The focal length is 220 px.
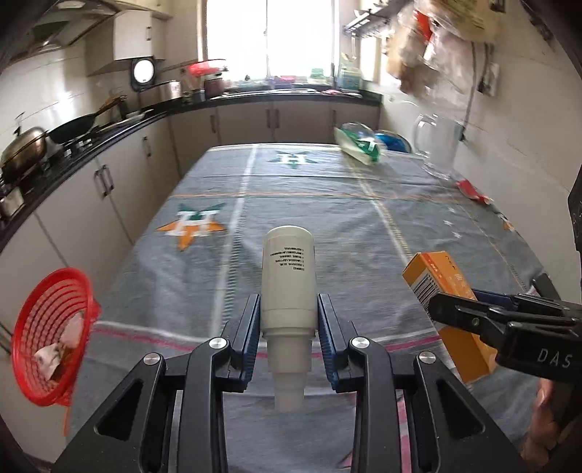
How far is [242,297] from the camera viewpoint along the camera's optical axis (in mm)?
202

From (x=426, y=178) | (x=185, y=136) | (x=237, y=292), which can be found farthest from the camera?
(x=185, y=136)

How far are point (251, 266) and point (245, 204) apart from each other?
0.124 metres

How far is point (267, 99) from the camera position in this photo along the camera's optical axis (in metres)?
1.203

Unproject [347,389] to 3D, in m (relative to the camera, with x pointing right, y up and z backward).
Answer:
(0.021, -0.052, -0.065)

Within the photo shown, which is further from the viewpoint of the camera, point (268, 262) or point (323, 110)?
point (323, 110)

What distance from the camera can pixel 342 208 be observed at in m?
0.320

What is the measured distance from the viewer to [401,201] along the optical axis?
0.345m

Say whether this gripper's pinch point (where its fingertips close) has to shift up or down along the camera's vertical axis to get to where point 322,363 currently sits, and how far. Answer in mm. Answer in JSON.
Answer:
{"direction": "down", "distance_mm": 60}

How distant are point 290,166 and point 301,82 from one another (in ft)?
5.347

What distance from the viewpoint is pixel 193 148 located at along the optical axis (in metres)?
1.384

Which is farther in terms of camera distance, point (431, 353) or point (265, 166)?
point (265, 166)

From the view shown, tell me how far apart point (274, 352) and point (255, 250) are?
16.1 cm

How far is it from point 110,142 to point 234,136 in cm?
83.2

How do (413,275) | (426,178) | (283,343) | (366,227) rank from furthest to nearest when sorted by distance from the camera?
(426,178), (366,227), (413,275), (283,343)

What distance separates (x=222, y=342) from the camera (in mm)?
78

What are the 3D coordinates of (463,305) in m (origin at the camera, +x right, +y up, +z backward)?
(0.105, -0.038, -0.100)

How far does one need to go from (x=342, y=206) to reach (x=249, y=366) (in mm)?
283

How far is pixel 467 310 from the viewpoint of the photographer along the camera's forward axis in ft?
0.310

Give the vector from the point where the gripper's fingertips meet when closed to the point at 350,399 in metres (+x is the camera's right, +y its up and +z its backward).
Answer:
(0.045, -0.082, -0.001)

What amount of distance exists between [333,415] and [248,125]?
4.958 ft

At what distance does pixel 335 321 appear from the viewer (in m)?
0.095

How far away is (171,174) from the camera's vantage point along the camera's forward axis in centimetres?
137.0

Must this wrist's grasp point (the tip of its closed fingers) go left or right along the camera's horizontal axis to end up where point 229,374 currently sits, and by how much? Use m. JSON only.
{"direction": "left", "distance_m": 0.021}

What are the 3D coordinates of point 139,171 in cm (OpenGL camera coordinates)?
(-82.8, 38.8, -98.4)

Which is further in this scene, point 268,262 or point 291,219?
point 291,219

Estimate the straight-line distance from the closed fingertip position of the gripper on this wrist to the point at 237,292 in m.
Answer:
0.091
